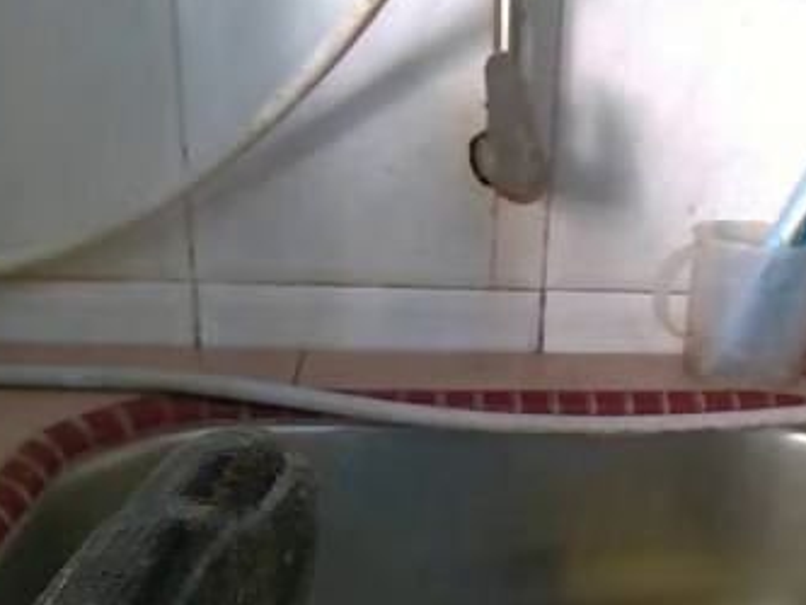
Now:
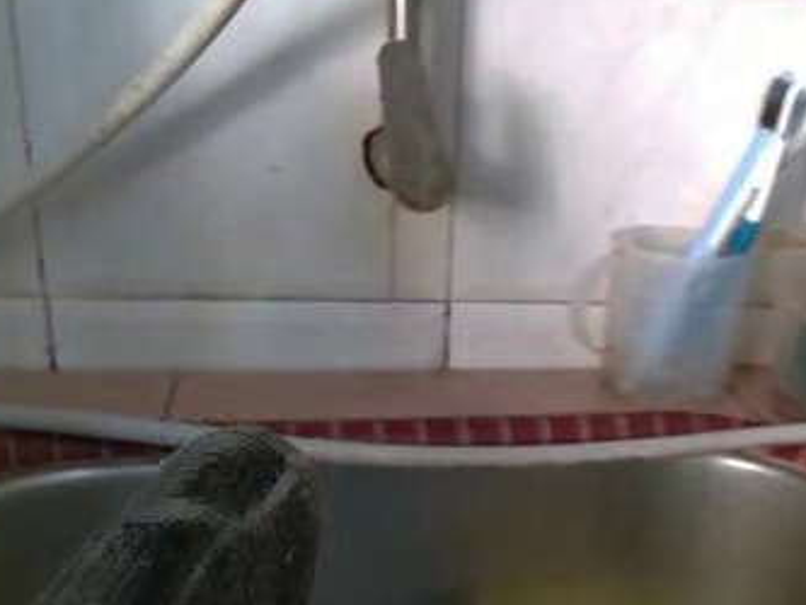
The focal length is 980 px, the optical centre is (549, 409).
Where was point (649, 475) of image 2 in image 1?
[724, 448]
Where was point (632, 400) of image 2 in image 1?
[711, 380]
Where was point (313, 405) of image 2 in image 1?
[421, 377]
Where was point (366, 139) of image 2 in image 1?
[472, 142]
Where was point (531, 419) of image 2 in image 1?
[616, 394]
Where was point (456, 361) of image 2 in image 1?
[549, 344]
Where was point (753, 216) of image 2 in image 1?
out of view
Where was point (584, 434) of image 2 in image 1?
[665, 407]
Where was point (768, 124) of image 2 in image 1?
out of view
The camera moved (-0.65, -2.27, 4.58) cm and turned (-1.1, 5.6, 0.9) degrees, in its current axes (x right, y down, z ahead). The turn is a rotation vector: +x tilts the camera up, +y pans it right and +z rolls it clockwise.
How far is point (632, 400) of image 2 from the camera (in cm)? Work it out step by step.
Match in image 1: (711, 380)
Lens distortion: small
Without the rotation = (711, 380) rotated by (1.1, -5.6, -0.9) degrees = (613, 360)
Parallax in y = 360 − 400 = -40 px
Pixels from centre = 360 − 409 = -49 px
Depth = (focal length × move down − pixels from centre × move ahead) / parallax = (980 × (-2.27) − (-49) × 4.58) / (-40) = (-2224.6 − (-224.42)) / (-40) = -2000.18 / (-40) = 50.0 cm
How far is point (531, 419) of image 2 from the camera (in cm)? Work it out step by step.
Match in image 1: (616, 394)
Lens distortion: small
Without the rotation = (616, 394) rotated by (1.1, -5.6, -0.9) degrees = (520, 375)
Parallax in y = 375 − 419 = -44 px
Pixels from centre = 375 − 409 = -34 px
Depth = (focal length × move down − pixels from centre × move ahead) / parallax = (980 × (-2.27) − (-34) × 4.58) / (-44) = (-2224.6 − (-155.72)) / (-44) = -2068.88 / (-44) = 47.0 cm
